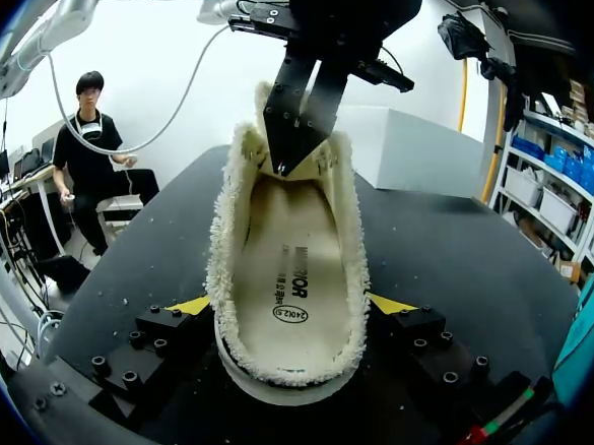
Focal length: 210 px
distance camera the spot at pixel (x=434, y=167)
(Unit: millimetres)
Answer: I'd say 340 millimetres.
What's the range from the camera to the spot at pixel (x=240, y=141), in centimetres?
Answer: The spot at pixel (x=240, y=141) sits about 11.5 centimetres away.
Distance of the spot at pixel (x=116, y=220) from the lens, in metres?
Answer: 1.464 metres or so.
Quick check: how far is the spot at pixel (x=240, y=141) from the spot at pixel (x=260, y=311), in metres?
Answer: They're about 0.093 metres apart.
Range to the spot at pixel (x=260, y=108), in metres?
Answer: The depth is 0.123 metres.
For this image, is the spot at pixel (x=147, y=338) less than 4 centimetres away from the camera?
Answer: No.
